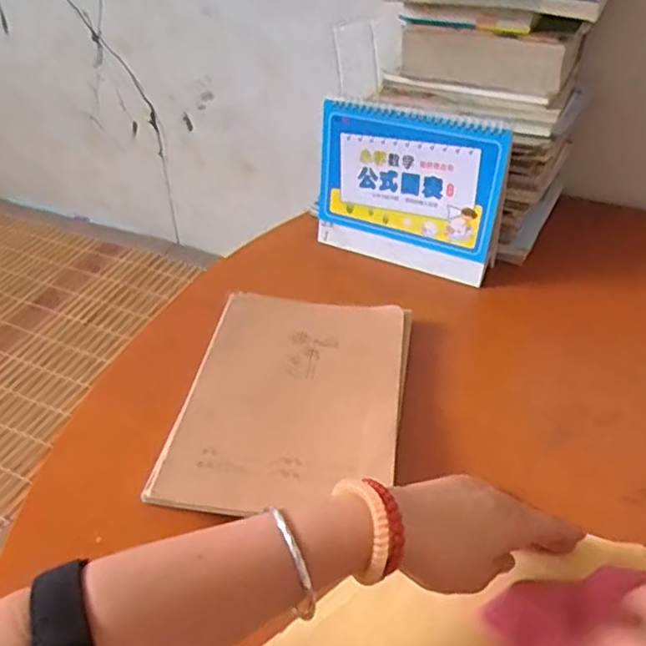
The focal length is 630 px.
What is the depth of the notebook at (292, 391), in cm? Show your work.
Opposite edges: (148, 476), (395, 476)
Physical size ≈ 21.7 cm
Apparent size = 395 - 148 = 247 px
Depth = focal length × physical size / apparent size = 630 × 21.7 / 247 = 55.3 cm
